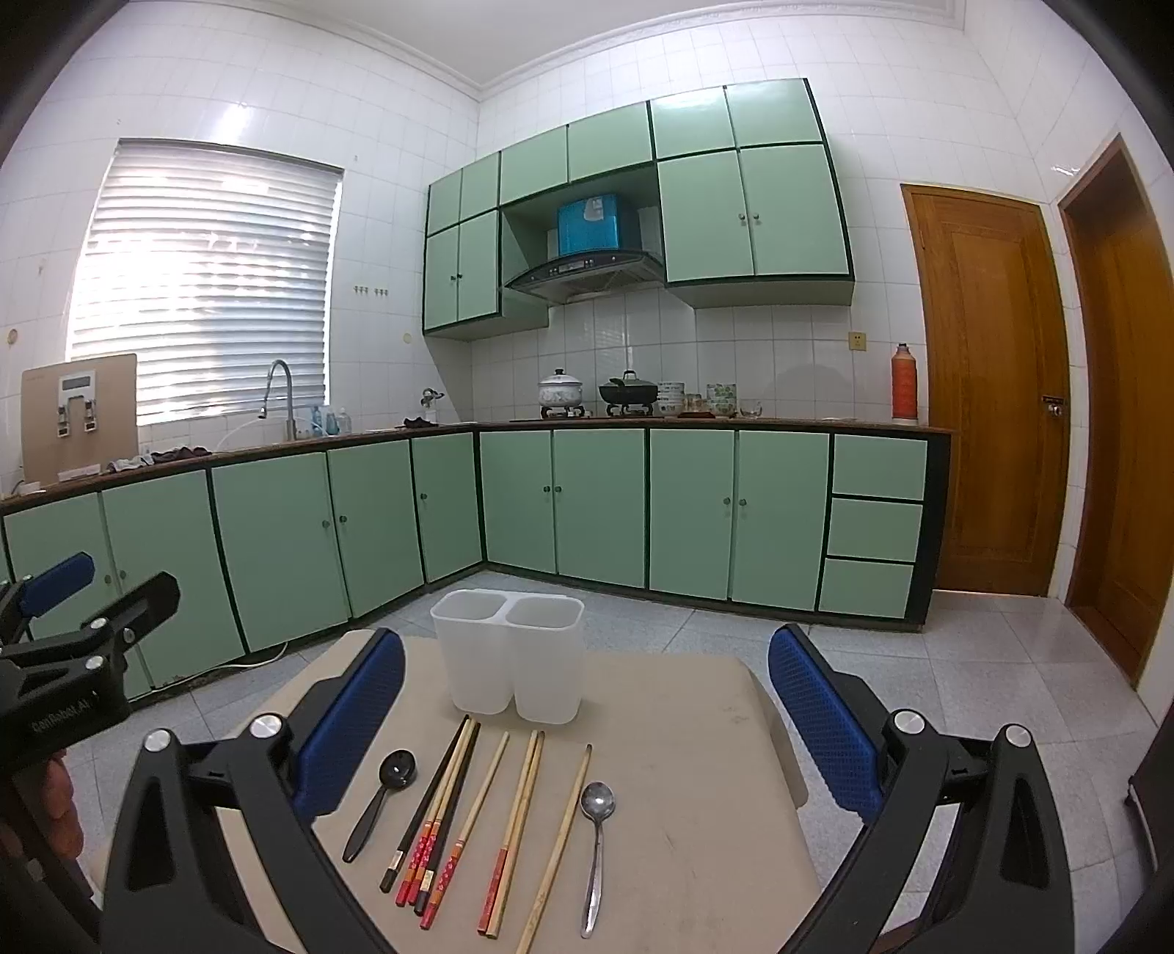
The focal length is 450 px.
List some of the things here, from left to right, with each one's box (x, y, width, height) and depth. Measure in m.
- wooden door: [327, 440, 96, 176]; 1.719 m
- black spoon: [343, 749, 73, 114]; 0.329 m
- wooden chopstick: [412, 722, 69, 194]; 0.302 m
- wooden door: [480, 431, 76, 142]; 2.188 m
- black range hood: [507, 249, 159, 56]; 2.021 m
- white cooking pot: [539, 368, 44, 40]; 2.228 m
- silver metal spoon: [580, 782, 36, 157]; 0.315 m
- wooden door: [649, 429, 85, 171]; 1.745 m
- red thermos bottle: [892, 343, 27, 79]; 1.490 m

